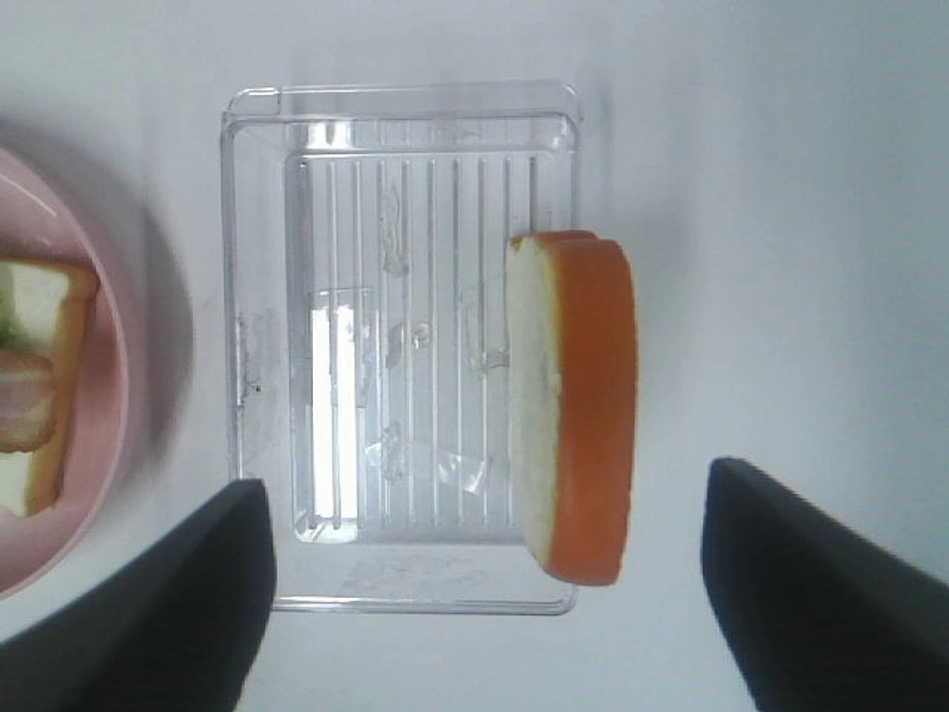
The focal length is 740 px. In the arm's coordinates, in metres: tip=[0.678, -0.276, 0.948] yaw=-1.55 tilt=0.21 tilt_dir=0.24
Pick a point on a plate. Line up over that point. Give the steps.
Plate: pixel (40, 226)
Going straight down, the gripper lands at: (485, 323)
Offset right in the image ≈ -0.192 m
Offset up in the image ≈ 0.040 m
Image right, in the arm's axes = (cos(yaw), sin(yaw)) = (cos(-1.55), sin(-1.55)) = (0.021, -1.000)
Image up, in the arm's axes = (-sin(yaw), cos(yaw)) = (1.000, 0.021)
Move = offset right × image right + offset up × image up = -0.192 × (0.021, -1.000) + 0.040 × (1.000, 0.021) = (0.036, 0.193) m
Goal = tip + move = (0.678, -0.276) + (0.036, 0.193) = (0.714, -0.083) m
Distance to move = √(0.036² + 0.193²) = 0.196 m
Lined up before the move (within 0.02 m)? 0.196 ≥ 0.02, so no
